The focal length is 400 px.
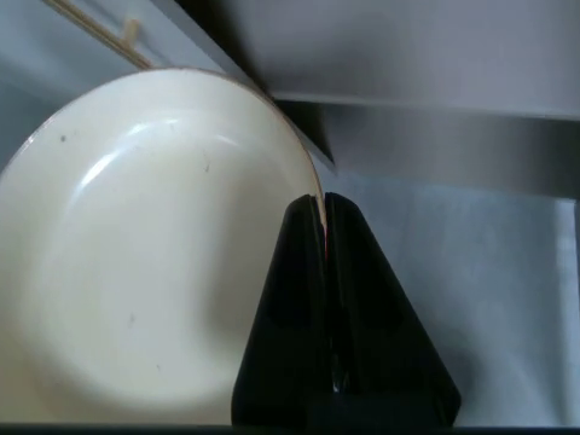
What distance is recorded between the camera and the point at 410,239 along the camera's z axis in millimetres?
791

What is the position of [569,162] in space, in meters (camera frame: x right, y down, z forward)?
(0.401, -0.079, 0.554)

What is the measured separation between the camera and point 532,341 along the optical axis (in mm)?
666

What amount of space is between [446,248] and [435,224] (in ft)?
0.169

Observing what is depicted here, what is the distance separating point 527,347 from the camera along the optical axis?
2.191 feet

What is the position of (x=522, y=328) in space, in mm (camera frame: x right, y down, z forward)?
(405, 192, 674)

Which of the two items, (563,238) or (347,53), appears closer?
(347,53)

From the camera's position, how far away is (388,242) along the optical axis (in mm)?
805

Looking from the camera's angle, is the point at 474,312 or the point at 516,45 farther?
the point at 474,312

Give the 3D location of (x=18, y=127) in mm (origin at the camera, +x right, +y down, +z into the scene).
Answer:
(-416, -139, 602)

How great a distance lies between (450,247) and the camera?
0.750 metres

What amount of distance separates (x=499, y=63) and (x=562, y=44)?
0.055 metres

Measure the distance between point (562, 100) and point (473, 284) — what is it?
1.433 ft

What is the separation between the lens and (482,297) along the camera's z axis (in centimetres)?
71.0

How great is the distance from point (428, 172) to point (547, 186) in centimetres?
18.0

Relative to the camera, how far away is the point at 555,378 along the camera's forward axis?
64.5 centimetres

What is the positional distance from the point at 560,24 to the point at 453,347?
0.557 meters

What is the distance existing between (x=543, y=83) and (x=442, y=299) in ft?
1.547

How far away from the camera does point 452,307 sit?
735 mm

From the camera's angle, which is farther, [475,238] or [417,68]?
[475,238]

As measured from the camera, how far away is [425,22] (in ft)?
1.431
